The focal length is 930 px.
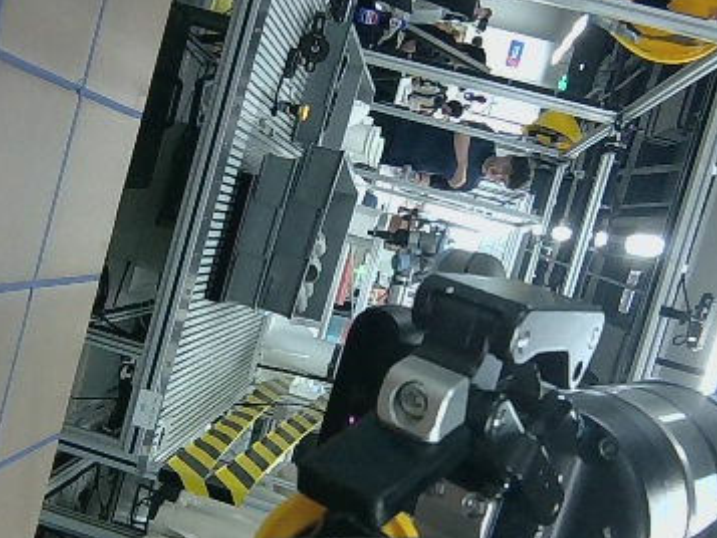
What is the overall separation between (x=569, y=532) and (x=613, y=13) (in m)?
1.771

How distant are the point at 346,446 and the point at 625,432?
0.116m

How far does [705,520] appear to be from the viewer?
341 millimetres

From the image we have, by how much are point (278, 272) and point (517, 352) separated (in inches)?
75.84

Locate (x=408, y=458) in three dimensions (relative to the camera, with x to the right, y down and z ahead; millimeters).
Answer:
(11, 44, 216)

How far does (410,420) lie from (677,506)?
0.412 ft

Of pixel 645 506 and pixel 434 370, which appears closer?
pixel 434 370

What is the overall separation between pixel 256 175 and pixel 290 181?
8.5cm

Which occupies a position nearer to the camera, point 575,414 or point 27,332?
point 575,414

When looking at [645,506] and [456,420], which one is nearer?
[456,420]

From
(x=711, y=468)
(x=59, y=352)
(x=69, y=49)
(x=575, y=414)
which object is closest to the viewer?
(x=575, y=414)

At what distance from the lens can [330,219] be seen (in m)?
2.372

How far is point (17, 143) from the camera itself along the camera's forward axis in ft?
3.141

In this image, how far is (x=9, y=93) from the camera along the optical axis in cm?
91.2

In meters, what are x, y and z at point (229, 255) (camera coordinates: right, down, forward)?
(-0.297, -0.030, 2.133)

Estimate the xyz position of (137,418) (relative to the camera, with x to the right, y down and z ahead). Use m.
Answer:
(-0.463, 0.314, 1.918)

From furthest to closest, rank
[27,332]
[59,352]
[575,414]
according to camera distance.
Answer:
[59,352] > [27,332] > [575,414]

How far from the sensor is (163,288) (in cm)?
195.1

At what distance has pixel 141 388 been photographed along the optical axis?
6.282 feet

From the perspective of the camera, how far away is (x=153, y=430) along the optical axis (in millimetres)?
1938

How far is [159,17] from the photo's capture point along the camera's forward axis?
128.4cm

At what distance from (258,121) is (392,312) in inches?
72.30

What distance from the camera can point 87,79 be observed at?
1.097 metres
